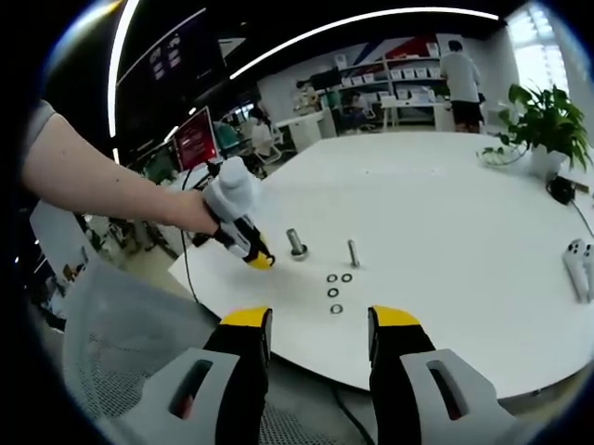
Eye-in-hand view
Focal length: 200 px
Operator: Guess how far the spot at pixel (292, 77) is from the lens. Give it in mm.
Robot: 4323 millimeters
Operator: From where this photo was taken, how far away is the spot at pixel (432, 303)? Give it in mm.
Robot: 228 millimeters
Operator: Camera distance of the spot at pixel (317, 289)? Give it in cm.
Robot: 31.8 centimeters
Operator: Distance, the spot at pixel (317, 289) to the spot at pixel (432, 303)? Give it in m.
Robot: 0.188 meters
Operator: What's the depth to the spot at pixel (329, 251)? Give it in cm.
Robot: 38.6 centimeters
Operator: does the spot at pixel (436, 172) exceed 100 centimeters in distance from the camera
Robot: No
